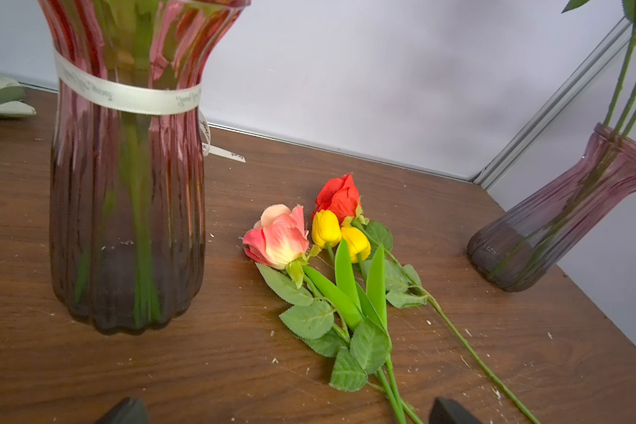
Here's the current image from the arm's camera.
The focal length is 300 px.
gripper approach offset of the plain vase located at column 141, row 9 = 56 millimeters
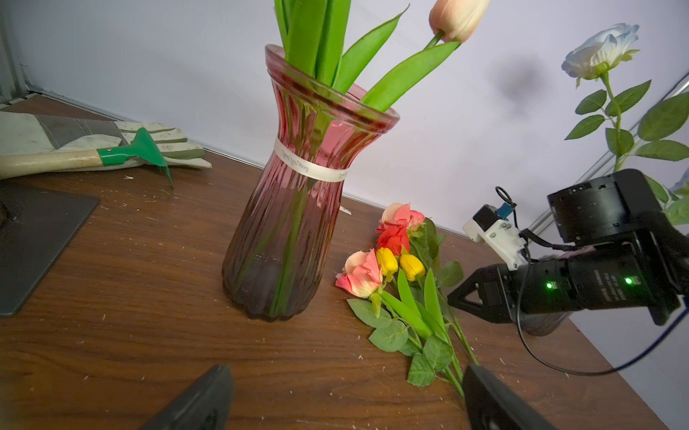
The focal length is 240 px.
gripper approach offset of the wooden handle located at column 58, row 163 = 208 millimeters
